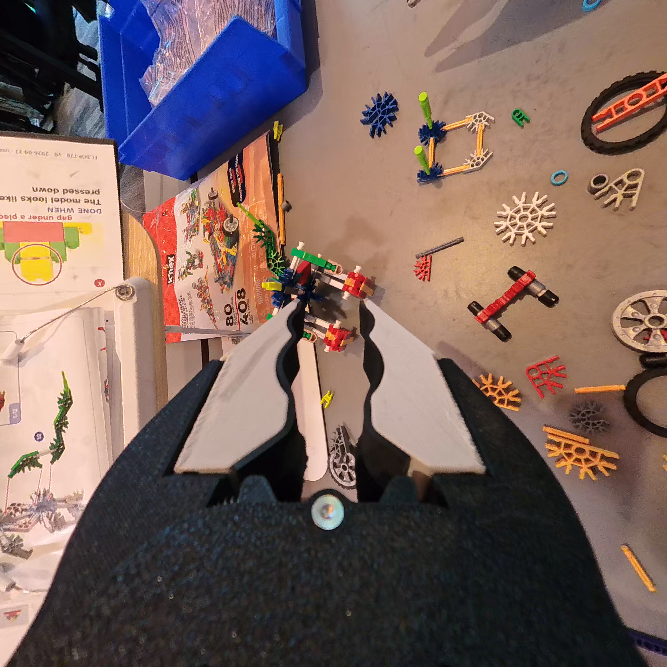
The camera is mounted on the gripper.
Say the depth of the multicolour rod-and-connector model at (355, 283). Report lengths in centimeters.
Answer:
around 24 cm
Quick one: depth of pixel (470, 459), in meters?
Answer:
around 0.06 m
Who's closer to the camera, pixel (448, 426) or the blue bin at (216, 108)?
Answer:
pixel (448, 426)
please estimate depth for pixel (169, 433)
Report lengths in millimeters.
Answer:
around 70 mm
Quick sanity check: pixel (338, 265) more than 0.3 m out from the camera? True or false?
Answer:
false
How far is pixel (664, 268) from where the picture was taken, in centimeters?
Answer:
around 17 cm
